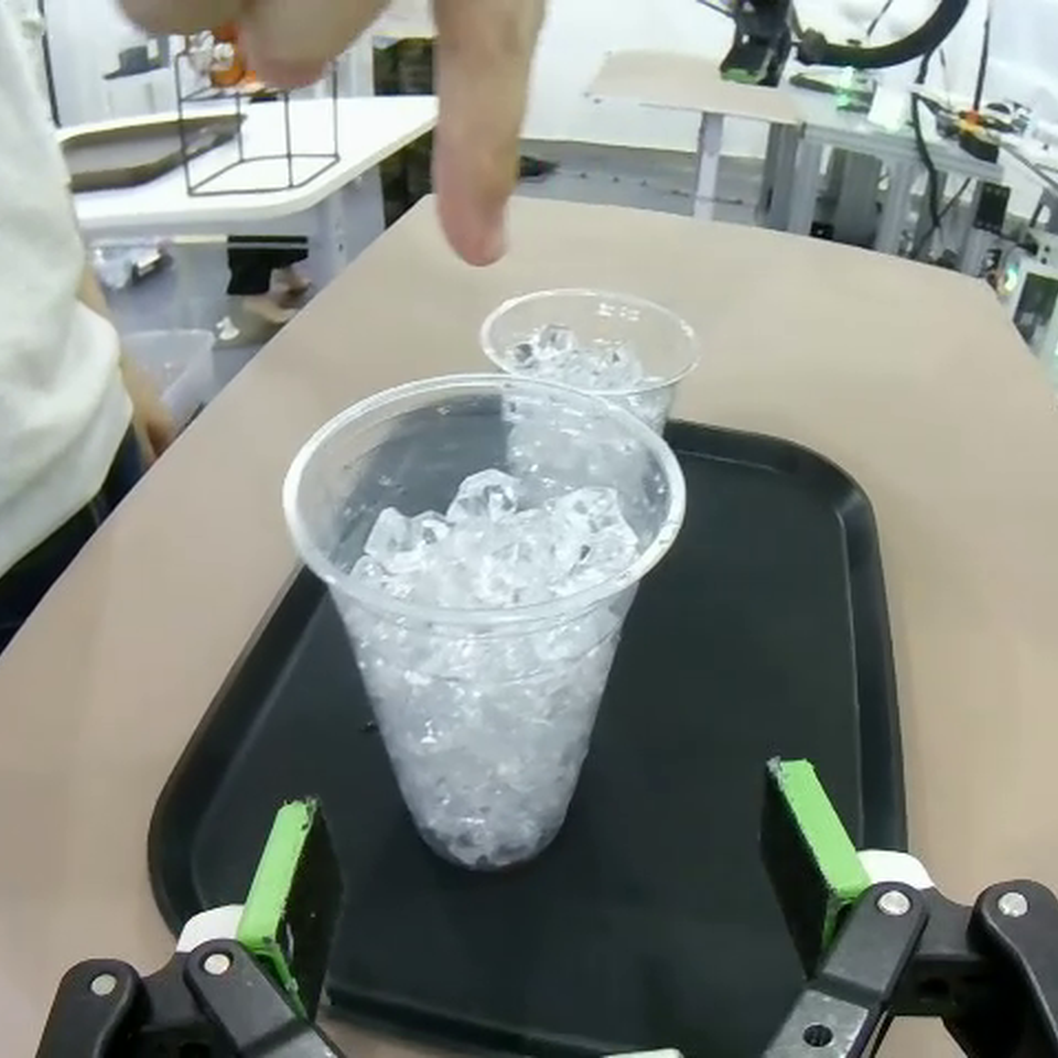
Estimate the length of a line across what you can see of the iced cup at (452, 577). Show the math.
Physical span ≈ 10.7 cm
Opposite edges: (386, 745), (530, 382)
Apparent span = sqrt((530 - 386)^2 + (745 - 382)^2) = 391 px
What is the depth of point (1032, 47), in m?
1.65
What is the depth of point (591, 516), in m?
0.20
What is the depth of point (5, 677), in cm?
30.5
